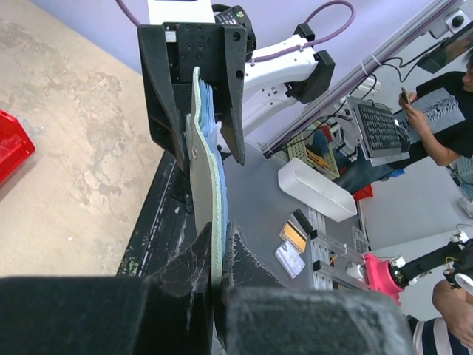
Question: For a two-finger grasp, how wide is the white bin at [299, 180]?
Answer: 12.8 centimeters

